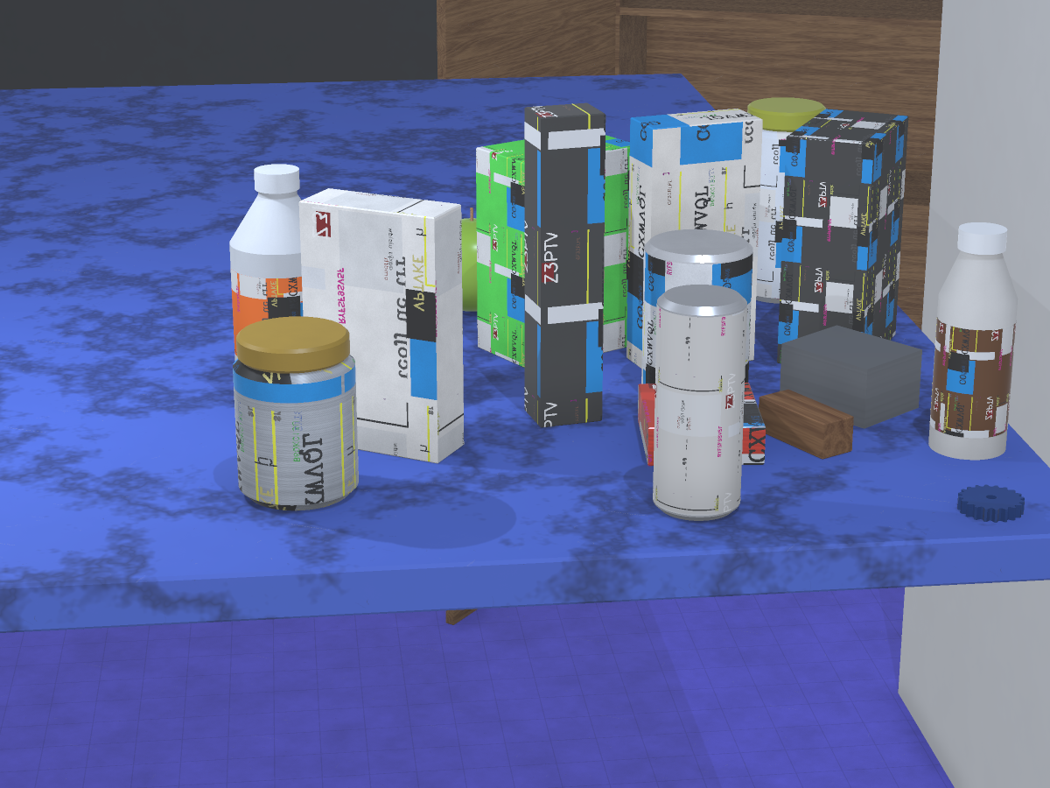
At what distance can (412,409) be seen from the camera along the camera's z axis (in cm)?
136.1

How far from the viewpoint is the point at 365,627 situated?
3084 millimetres

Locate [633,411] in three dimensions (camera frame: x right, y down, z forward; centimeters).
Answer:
(7.4, 1.2, 145.6)

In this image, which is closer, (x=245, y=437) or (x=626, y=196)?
(x=245, y=437)

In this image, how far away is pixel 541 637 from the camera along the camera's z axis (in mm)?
3052

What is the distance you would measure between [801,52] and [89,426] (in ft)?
6.91

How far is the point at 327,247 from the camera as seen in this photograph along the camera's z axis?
1.35 meters

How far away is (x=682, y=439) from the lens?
125.9 centimetres

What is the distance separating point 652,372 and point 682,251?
0.09 meters

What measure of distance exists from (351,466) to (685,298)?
0.23 m

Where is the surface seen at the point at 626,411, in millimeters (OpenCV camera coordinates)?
(69, 12, 1457)

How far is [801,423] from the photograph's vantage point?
1.38 metres

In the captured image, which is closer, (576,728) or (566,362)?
(566,362)

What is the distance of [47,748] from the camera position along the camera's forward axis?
2.75m

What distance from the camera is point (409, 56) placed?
13.659 ft

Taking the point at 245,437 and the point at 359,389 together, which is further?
the point at 359,389

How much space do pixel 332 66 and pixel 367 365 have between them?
2.93m
